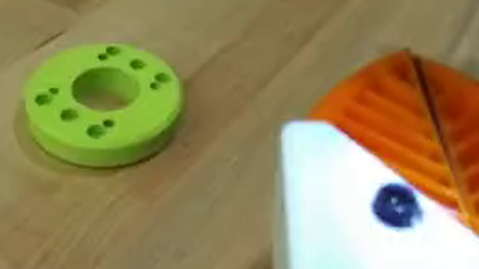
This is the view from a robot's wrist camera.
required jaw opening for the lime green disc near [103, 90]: 9 cm
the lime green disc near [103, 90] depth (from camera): 40 cm
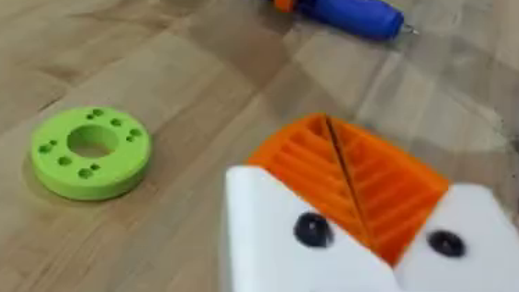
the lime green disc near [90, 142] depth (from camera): 40 cm
